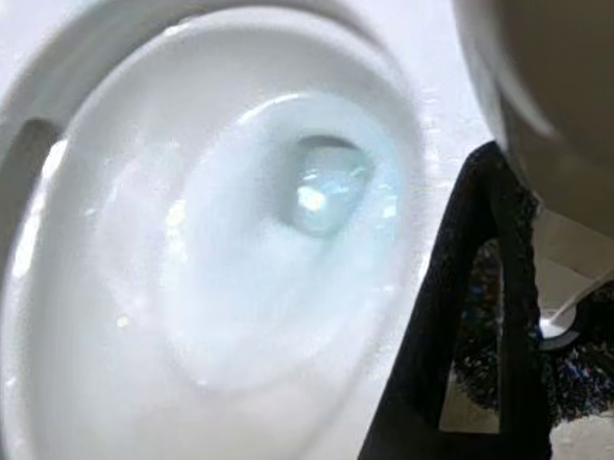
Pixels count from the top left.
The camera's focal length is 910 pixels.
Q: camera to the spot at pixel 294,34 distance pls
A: Approx. 64.0 cm
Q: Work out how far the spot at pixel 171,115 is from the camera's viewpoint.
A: Approx. 70.6 cm
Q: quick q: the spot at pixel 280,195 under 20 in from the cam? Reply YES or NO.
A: NO
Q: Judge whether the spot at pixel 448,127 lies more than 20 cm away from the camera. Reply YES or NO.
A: YES
